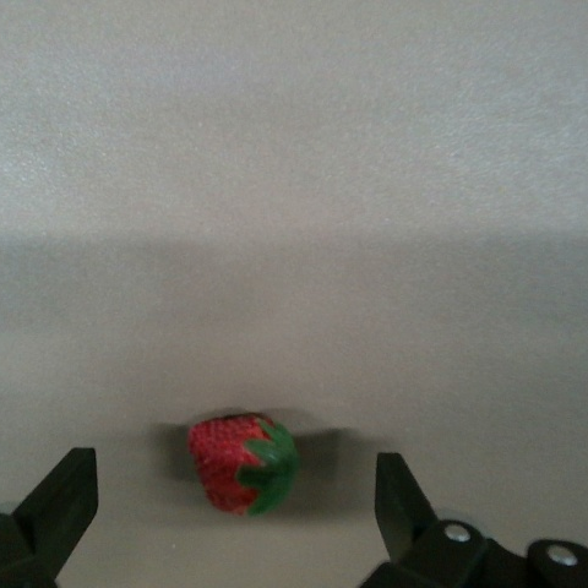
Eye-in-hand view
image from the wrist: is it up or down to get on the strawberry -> up
